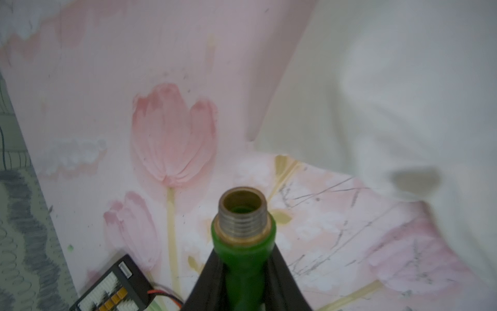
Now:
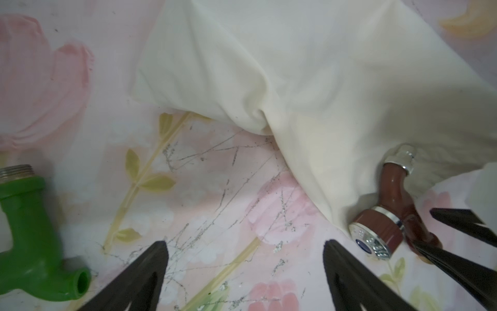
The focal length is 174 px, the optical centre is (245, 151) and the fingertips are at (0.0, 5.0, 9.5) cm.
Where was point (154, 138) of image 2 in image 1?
[271, 178]
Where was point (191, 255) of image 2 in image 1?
[307, 281]
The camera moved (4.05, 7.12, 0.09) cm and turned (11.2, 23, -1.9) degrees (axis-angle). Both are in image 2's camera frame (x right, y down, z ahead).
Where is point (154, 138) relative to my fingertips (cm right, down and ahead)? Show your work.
In image 1: (271, 178)
Lens distortion: small
Without the rotation = (271, 178) rotated by (-11.2, -23, 1.9) degrees = (198, 216)
Parallax in y = 216 − 138 = 78 px
Pixels from centre = 216 − 151 = 65 px
Depth = (focal length × move down − pixels from centre × move ahead) ÷ parallax = (174 × 7.12 − 65 × 0.09) ÷ 78 = (1238.88 − 5.85) ÷ 78 = 1233.03 ÷ 78 = 15.8 cm
Right of the camera = (x − centre x) × depth ÷ focal length = (154 − 245) × 15.8 ÷ 174 = -8.3 cm
Down from the camera = (y − centre y) × depth ÷ focal length = (138 − 151) × 15.8 ÷ 174 = -1.2 cm
Offset = (right, down, depth) − fingertips = (-8.3, -1.2, 15.8) − (0.0, 5.0, 9.5) = (-8.3, -6.2, 6.3) cm
Would the fingertips close on that exact spot? no
